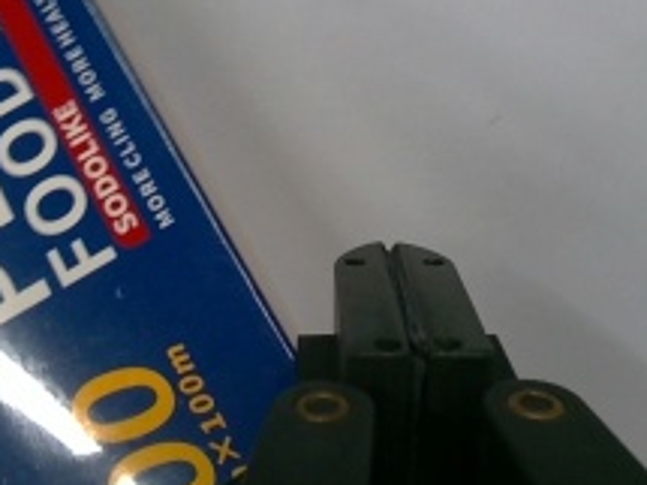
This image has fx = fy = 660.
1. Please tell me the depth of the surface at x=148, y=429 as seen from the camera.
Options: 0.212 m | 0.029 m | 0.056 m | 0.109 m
0.109 m
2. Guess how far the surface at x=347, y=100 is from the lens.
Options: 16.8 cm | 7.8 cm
16.8 cm
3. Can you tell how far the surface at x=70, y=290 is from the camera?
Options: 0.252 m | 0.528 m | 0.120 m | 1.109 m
0.120 m
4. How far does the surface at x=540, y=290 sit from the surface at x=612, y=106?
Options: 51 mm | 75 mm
51 mm
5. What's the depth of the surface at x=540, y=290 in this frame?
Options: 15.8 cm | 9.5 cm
15.8 cm
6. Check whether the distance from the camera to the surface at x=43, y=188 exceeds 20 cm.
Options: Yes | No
No
